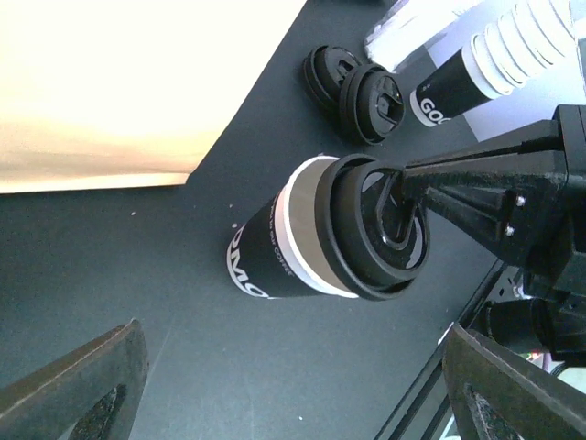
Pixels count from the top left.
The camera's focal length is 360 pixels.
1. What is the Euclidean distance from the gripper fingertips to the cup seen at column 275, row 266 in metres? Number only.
0.124
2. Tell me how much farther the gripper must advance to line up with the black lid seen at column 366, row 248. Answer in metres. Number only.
0.087
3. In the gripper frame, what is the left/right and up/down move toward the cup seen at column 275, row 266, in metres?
left 0.014 / down 0.047
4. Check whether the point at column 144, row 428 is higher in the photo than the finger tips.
no
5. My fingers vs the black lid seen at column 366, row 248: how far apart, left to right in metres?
right 0.035
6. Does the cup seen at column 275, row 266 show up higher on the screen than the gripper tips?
yes
